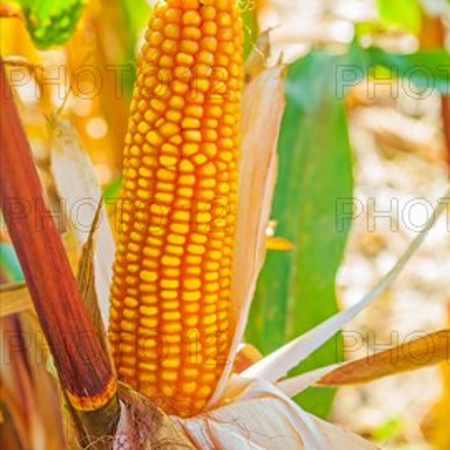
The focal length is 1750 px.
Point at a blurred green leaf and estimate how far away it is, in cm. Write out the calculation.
Position in the image: (308, 216)
Edge pixels: (301, 402), (317, 50)
Apparent span = √((317 − 301)² + (402 − 50)²) = 352 px
Physical span ≈ 18.6 cm
Depth = focal length × physical span ÷ apparent span = 1750 × 18.6 ÷ 352 = 92.5 cm
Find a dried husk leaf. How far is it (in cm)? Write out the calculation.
Position in the image: (253, 196)
Edge pixels: (220, 399), (269, 70)
Apparent span = √((269 − 220)² + (399 − 70)²) = 333 px
Physical span ≈ 14.0 cm
Depth = focal length × physical span ÷ apparent span = 1750 × 14.0 ÷ 333 = 73.6 cm
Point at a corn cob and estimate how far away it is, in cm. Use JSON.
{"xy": [180, 196], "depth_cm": 66.8}
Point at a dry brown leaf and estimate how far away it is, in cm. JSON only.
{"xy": [430, 349], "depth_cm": 70.1}
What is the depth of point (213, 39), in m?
0.66
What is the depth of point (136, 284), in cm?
68.0
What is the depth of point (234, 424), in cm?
67.9
